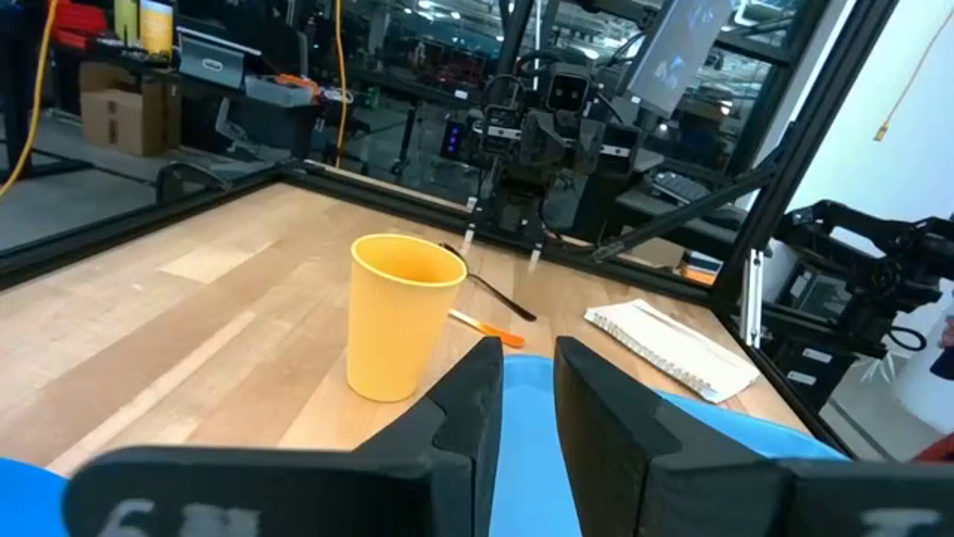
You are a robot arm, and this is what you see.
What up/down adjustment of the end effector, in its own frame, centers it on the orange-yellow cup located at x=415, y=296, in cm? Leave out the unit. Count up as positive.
-6.9
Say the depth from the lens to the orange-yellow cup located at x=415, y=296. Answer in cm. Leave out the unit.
32.4
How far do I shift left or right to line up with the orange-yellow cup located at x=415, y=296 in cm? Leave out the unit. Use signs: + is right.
-5.5
